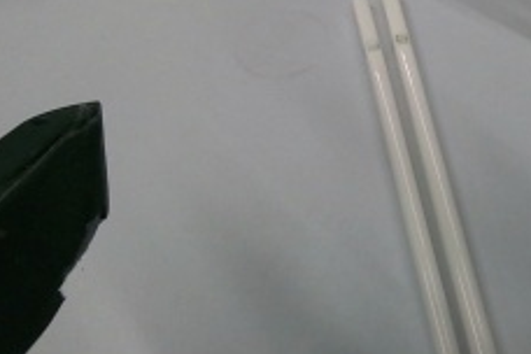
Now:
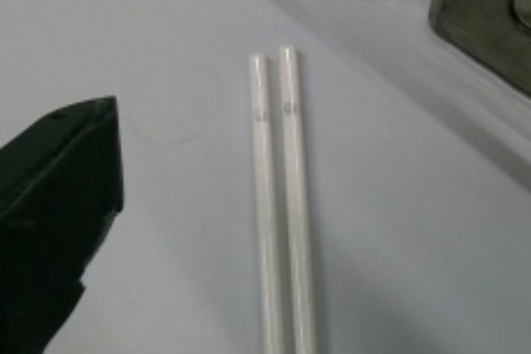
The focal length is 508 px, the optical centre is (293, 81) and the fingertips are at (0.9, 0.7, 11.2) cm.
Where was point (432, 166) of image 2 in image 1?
out of view
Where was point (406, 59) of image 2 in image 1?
[504, 1]
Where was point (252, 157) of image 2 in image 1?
[369, 82]
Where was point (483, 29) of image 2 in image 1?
out of view
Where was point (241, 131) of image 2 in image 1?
[351, 62]
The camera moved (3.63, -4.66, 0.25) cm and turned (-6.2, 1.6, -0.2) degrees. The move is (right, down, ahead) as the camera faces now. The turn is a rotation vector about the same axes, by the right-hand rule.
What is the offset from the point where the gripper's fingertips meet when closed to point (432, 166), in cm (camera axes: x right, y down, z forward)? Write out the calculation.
Same point in image 1: out of view, so can't triangulate
Estimated depth ~ 17.3 cm
Right of the camera = (x - centre x) * depth / focal length = (432 - 293) * 17.3 / 508 = 4.7 cm
Down from the camera = (y - centre y) * depth / focal length = (166 - 81) * 17.3 / 508 = 2.9 cm
Offset = (right, down, depth) - fingertips = (4.7, 2.9, 17.3) - (0.9, 0.7, 11.2) = (3.8, 2.2, 6.1) cm
Between the fingers? no
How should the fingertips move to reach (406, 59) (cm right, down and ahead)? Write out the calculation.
Same point in image 1: (504, 1)
Lens distortion: small
Without the rotation = (504, 1) rotated by (6.2, -1.6, 0.2) degrees = (493, -55)
Parallax in y = -55 - 59 = -114 px
Pixels from centre = -55 - 81 = -136 px
Depth = (focal length * move down - pixels from centre * move ahead) / parallax = (508 * (-4.66) - (-136) * 0.25) / (-114) = (-2367.28 - (-34)) / (-114) = -2333.28 / (-114) = 20.5 cm
Right of the camera = (x - centre x) * depth / focal length = (406 - 293) * 20.5 / 508 = 4.6 cm
Down from the camera = (y - centre y) * depth / focal length = (59 - 81) * 20.5 / 508 = -0.9 cm
Offset = (right, down, depth) - fingertips = (4.6, -0.9, 20.5) - (0.9, 0.7, 11.2) = (3.7, -1.6, 9.3) cm
Between the fingers? no
